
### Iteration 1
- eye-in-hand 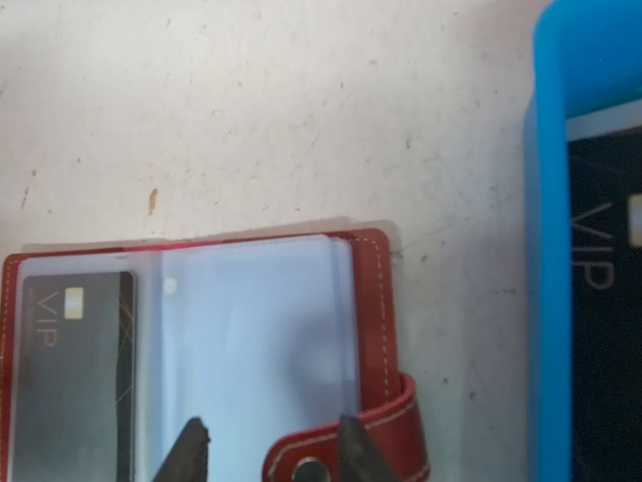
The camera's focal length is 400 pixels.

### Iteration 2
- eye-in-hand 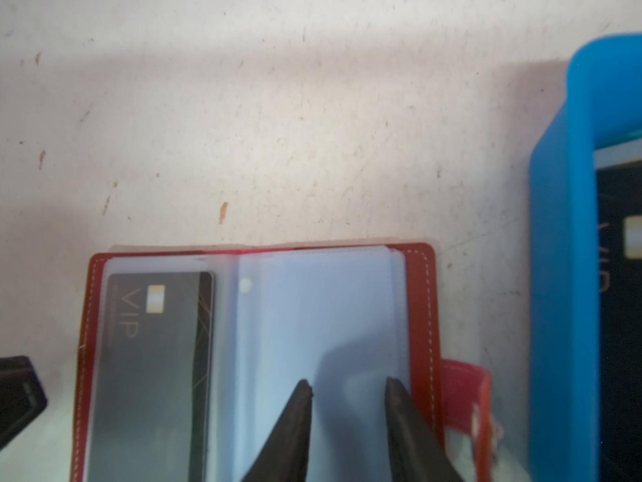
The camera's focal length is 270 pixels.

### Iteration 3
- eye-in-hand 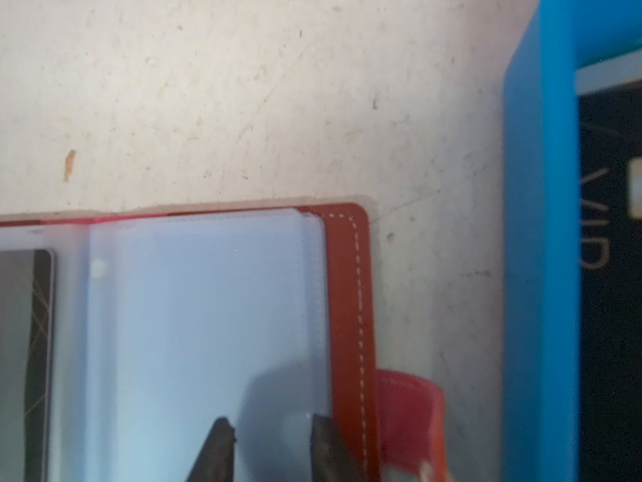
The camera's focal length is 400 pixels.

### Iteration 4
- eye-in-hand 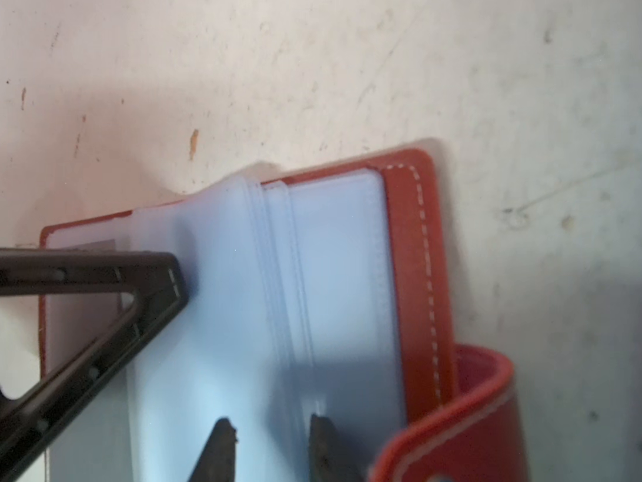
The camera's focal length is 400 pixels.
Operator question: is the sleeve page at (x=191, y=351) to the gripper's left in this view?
yes
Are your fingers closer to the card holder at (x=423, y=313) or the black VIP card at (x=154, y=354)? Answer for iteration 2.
the card holder
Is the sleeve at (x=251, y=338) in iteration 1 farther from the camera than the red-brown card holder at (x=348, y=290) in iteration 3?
yes
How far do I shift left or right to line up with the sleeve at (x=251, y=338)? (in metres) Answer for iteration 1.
0.004 meters to the left
